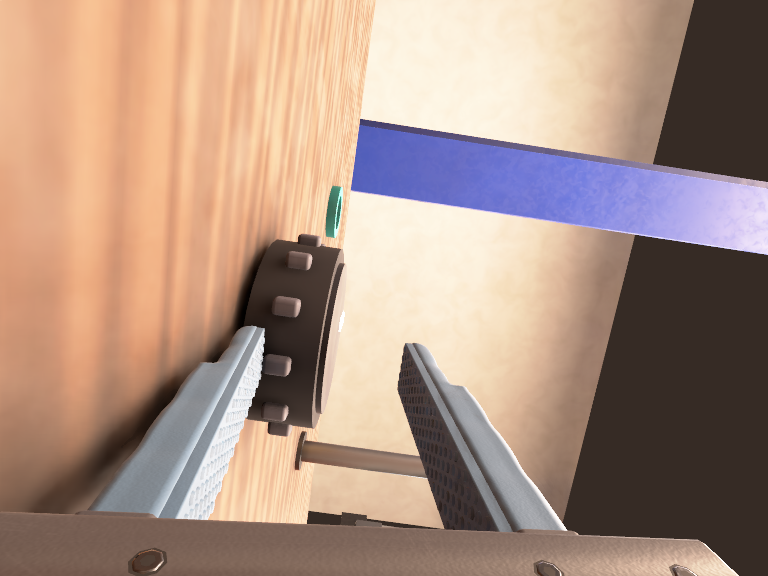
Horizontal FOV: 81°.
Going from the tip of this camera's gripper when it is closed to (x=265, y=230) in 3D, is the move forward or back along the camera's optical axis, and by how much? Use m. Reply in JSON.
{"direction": "forward", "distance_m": 0.033}

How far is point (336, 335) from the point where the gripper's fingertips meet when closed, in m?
0.056

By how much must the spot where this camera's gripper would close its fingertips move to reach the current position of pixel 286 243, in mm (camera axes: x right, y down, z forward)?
(-28, -56, 30)

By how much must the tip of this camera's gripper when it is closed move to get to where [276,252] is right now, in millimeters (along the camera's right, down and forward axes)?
(-30, -51, 18)

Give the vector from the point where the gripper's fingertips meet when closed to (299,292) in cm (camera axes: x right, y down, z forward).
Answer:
(-1.6, -3.1, 0.2)

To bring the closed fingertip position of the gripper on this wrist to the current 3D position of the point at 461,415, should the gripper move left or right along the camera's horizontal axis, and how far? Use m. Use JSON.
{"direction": "right", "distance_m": 0.048}

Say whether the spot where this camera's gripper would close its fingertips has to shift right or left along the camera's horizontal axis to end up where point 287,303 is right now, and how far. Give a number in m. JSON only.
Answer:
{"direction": "left", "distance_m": 0.020}

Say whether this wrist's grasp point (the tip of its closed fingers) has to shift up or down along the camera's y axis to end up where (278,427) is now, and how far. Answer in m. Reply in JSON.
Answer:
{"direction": "down", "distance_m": 0.039}

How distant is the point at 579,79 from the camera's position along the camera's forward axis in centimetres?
694.9

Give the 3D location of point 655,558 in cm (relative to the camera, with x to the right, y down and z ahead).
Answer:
(4.6, 4.6, 7.6)

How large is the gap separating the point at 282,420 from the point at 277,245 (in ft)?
0.284

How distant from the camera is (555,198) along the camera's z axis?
1705mm

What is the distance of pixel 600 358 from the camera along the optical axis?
778.6 centimetres

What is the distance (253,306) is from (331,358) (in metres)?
0.062

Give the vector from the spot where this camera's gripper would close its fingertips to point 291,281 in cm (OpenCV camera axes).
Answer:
(-2.0, -3.6, 0.5)

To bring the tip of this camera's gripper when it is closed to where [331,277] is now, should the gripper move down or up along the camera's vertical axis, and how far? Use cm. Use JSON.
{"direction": "up", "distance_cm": 3.8}

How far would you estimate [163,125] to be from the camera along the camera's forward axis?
11.8 cm

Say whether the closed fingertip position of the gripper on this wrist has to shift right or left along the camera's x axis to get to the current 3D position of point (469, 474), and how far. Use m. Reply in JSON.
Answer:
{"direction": "right", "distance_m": 0.045}

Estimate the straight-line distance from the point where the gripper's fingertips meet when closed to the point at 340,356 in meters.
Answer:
7.719

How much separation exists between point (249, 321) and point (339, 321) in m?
0.076
